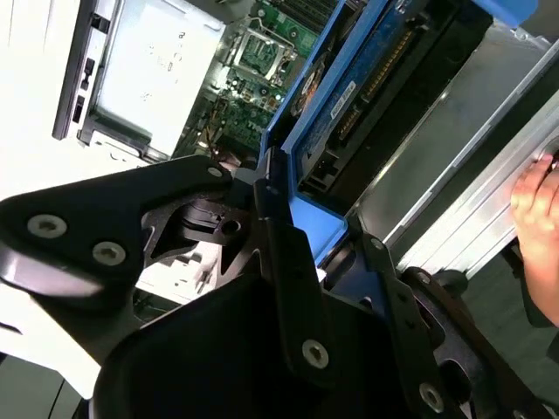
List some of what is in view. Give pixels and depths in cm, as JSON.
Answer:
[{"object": "green board", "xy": [263, 44], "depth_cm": 40.6}, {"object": "disk", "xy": [371, 83], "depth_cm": 12.4}, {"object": "grey box", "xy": [153, 65], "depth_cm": 28.8}]

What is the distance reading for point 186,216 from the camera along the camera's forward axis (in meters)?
0.103

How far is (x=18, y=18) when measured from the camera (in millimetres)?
265

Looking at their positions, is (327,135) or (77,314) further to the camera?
(327,135)

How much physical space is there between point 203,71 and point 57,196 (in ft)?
0.808

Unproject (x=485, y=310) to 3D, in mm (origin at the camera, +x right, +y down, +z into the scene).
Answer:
(1084, 538, 1790)

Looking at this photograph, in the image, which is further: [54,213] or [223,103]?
[223,103]

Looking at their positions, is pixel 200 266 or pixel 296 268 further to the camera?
pixel 200 266

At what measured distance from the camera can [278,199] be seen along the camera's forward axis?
4.47 inches

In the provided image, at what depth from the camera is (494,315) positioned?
1.812 m

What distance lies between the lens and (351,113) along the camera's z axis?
12.9 cm

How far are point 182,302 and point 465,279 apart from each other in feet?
1.699

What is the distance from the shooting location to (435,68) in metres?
0.117

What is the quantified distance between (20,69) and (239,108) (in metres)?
0.230

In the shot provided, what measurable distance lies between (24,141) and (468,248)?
0.715 meters

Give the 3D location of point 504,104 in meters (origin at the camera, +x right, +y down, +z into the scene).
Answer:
(0.192, -0.088, 0.290)

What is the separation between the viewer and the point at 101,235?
7.0cm

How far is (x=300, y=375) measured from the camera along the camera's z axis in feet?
0.196
